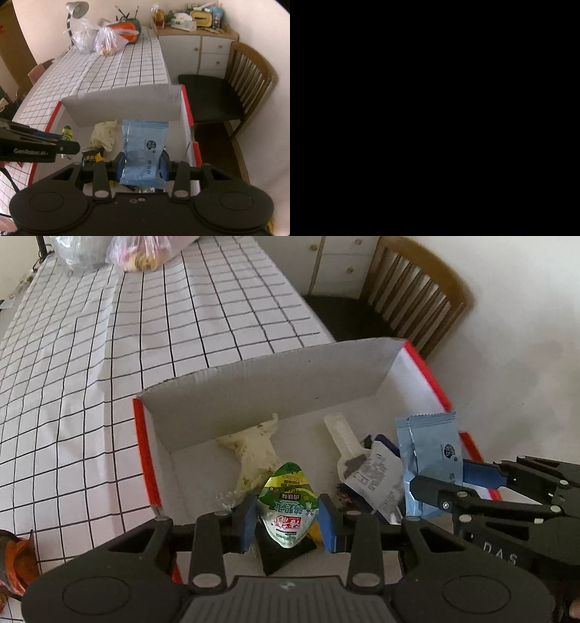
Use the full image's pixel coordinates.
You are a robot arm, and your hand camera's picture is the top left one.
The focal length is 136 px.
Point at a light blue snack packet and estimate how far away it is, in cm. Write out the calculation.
Location: (144, 145)
Edges: (142, 186), (145, 120)
Apparent size = √((145 − 142)² + (186 − 120)²) = 66 px
Physical size ≈ 7.2 cm
Depth = focal length × physical size / apparent size = 136 × 7.2 / 66 = 14.8 cm
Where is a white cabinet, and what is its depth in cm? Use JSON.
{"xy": [197, 43], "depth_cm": 72.1}
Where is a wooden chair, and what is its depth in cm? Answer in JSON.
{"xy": [244, 82], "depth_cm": 67.3}
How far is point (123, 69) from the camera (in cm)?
50.5
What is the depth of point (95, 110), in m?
0.298
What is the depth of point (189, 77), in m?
0.919
